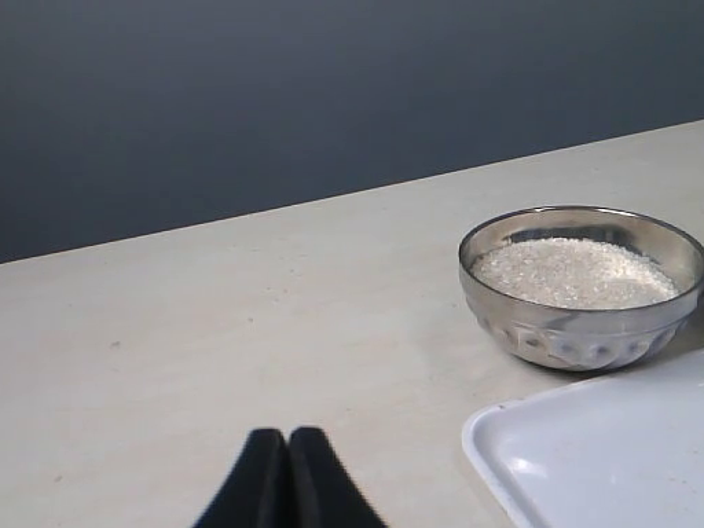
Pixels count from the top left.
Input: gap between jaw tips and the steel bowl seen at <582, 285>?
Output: My estimate: 39.9cm.
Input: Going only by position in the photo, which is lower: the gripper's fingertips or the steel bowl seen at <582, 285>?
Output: The gripper's fingertips are lower in the photo.
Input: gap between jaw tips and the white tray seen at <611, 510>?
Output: My estimate: 28.0cm.
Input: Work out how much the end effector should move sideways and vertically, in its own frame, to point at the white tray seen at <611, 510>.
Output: It's 16.2cm right and 14.3cm down.
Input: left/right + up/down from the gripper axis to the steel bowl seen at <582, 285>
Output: The gripper should go 20.4cm right and 8.1cm down.
